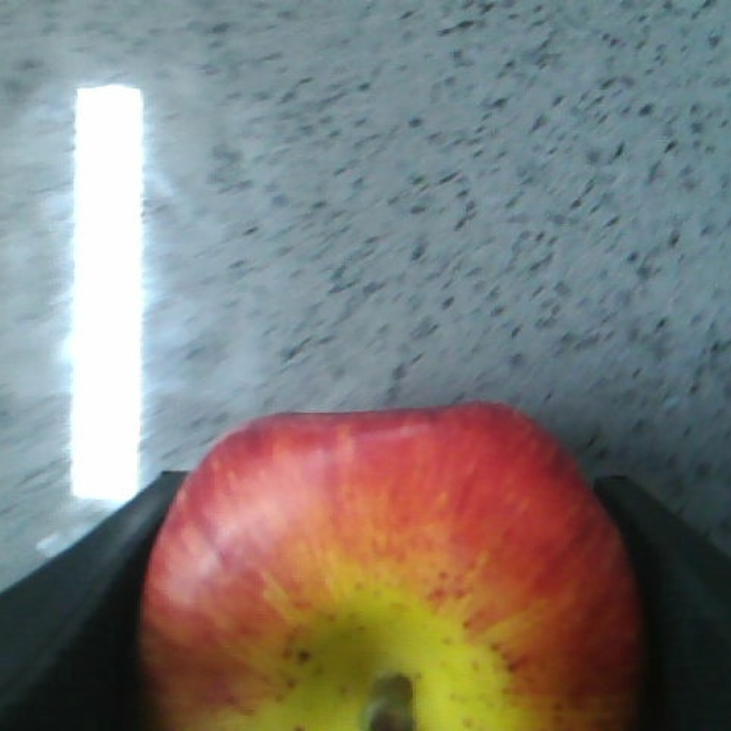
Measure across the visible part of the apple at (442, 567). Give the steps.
True span ≈ 5.8 cm
Endpoints: (148, 567), (629, 567)
Span in the image = 629 - 148 = 481 px
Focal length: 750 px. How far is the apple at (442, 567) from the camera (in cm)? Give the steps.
Depth = focal length * true span / span in the image = 750 * 5.8 / 481 = 9.0 cm
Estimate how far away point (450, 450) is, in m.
0.087
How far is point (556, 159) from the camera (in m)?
0.167
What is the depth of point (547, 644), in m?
0.086
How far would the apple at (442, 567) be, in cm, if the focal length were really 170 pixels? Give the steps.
Depth = focal length * true span / span in the image = 170 * 5.8 / 481 = 2.0 cm
